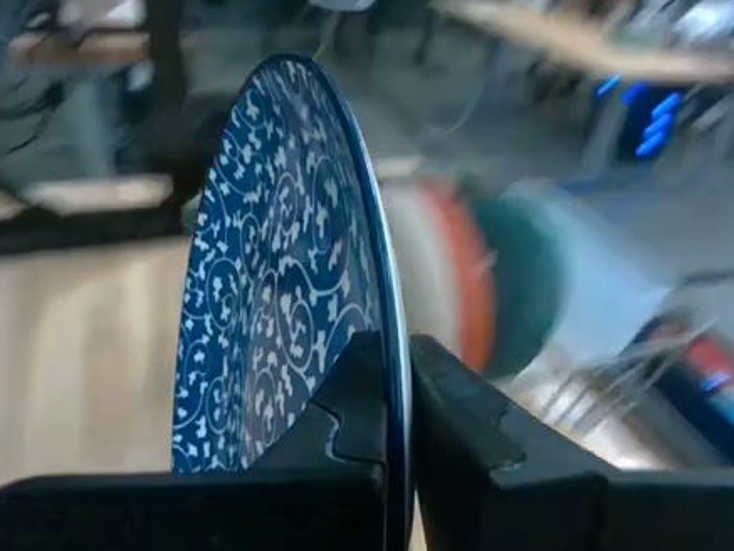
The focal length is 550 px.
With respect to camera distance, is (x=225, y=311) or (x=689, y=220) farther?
(x=689, y=220)

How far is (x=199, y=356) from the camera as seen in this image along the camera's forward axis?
0.210 meters

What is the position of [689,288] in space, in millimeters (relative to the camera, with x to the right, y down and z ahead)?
(1337, 51, 2260)

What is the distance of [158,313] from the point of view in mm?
602

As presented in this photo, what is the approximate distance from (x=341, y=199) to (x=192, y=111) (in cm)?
55.8

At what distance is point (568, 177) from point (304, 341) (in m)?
3.127

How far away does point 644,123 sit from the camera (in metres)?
3.095

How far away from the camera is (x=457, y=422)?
2.75 inches

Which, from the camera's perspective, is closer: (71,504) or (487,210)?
(71,504)

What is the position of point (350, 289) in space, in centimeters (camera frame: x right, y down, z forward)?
(-0.4, 0.3, 13.1)

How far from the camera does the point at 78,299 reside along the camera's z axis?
2.000ft

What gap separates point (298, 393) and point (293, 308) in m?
0.025

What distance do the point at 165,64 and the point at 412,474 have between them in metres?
0.610

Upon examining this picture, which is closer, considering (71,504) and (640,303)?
(71,504)

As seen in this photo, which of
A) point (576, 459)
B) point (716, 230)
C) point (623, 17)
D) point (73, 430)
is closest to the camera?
point (576, 459)

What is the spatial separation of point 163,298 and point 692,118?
3481mm

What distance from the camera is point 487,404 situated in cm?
7.5

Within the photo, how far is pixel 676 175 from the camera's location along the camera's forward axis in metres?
3.247

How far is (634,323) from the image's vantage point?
19.10 inches

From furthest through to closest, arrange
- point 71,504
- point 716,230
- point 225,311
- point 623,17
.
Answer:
point 623,17, point 716,230, point 225,311, point 71,504

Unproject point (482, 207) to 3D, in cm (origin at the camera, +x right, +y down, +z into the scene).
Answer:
(11.1, -6.6, 52.4)

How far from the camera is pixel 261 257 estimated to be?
17.9 cm

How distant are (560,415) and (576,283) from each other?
0.129 metres
